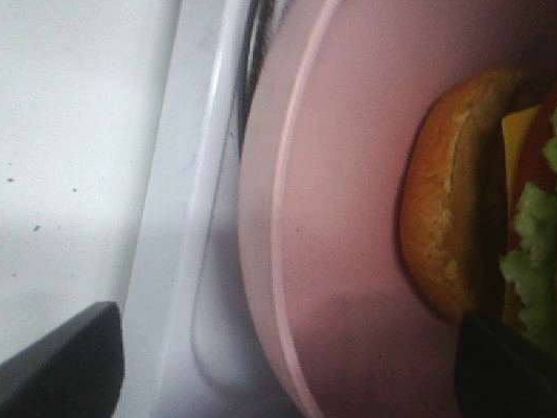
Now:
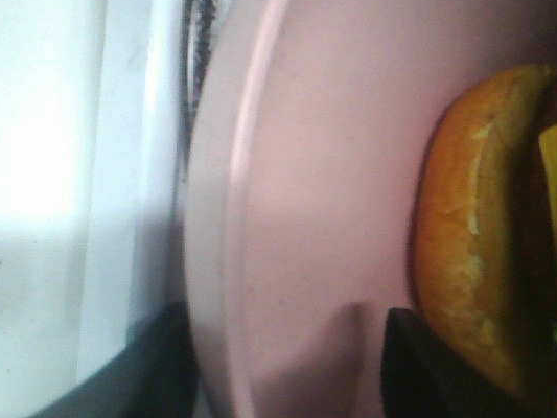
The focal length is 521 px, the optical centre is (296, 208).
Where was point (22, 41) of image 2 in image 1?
[98, 3]
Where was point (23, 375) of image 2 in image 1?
[81, 272]
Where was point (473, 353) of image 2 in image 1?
[443, 288]
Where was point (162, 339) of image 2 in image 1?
on the gripper
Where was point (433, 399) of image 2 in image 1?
on the gripper
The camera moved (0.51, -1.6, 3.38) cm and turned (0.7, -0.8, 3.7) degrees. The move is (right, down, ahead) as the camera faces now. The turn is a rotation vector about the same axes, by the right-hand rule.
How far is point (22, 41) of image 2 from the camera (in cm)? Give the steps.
Same point in image 1: (98, 3)
Lens distortion: small
With the camera's turn undone = (98, 3) rotated by (-0.7, 0.8, -3.7) degrees = (95, 24)
Disparity in x = 95 − 22 = 73 px
Pixels from centre = 95 − 296 = -201 px
Depth = (focal length × move right − pixels from centre × move ahead) ÷ disparity = (521 × 0.51 − (-201) × 3.38) ÷ 73 = (265.71 − (-679.38)) ÷ 73 = 945.09 ÷ 73 = 12.9 cm
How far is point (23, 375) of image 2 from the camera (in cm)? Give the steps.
Same point in image 1: (81, 272)
Lens distortion: small
With the camera's turn undone = (81, 272) rotated by (-0.7, 0.8, -3.7) degrees = (94, 292)
Disparity in y = 292 − 375 = -83 px
Pixels from centre = 292 − 208 = 84 px
Depth = (focal length × move down − pixels from centre × move ahead) ÷ disparity = (521 × (-1.6) − 84 × 3.38) ÷ (-83) = (-833.6 − 283.92) ÷ (-83) = -1117.52 ÷ (-83) = 13.5 cm
